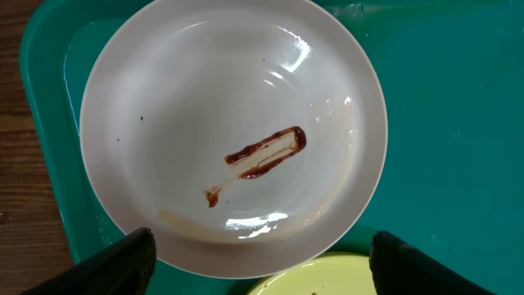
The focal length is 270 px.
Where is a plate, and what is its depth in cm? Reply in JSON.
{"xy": [233, 127], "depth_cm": 17.6}
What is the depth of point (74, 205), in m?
0.182
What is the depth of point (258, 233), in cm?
18.8
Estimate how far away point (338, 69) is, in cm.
15.7
